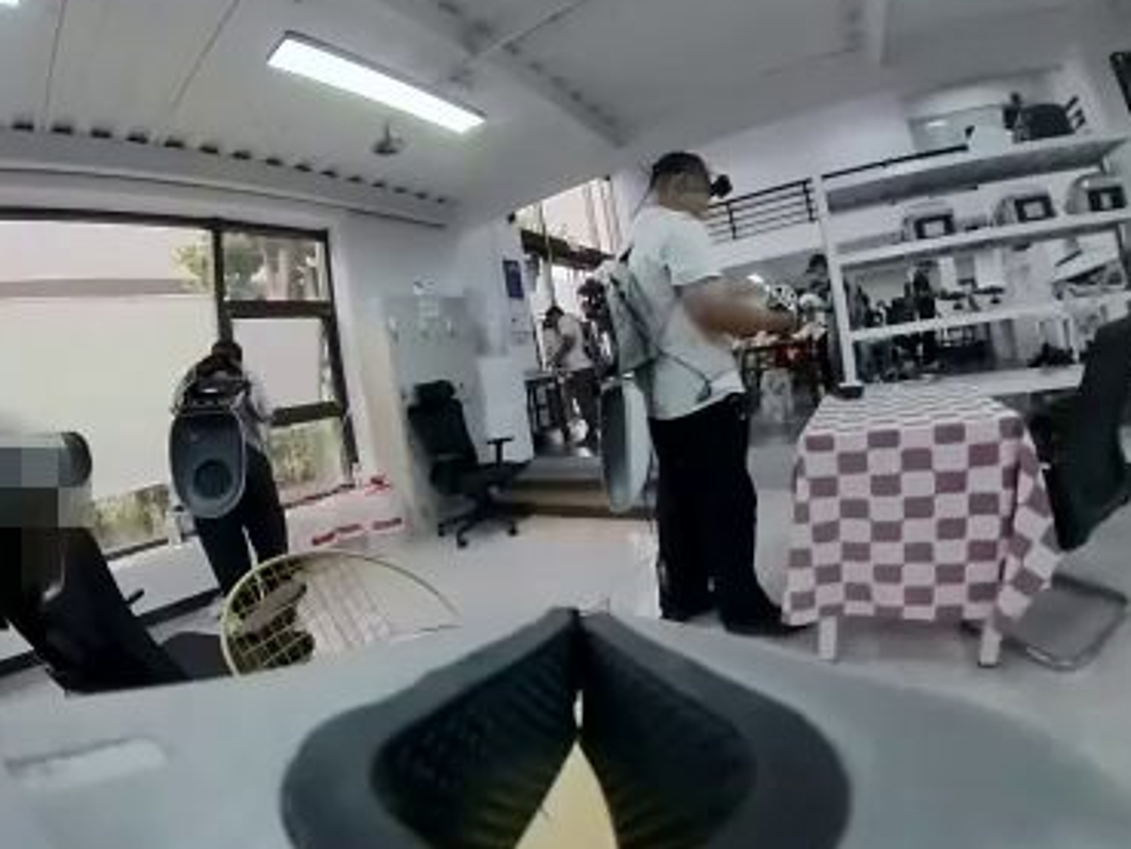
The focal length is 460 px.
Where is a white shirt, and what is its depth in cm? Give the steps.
Position in the image: (694, 372)
Opposite edges: (658, 207), (698, 408)
Apparent size = sqrt((698 - 658)^2 + (408 - 207)^2) = 205 px
Physical size ≈ 67.9 cm
Depth = focal length * physical size / apparent size = 460 * 67.9 / 205 = 152.4 cm
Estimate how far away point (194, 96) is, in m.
2.046
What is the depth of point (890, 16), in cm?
215.6
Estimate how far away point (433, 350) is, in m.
3.923
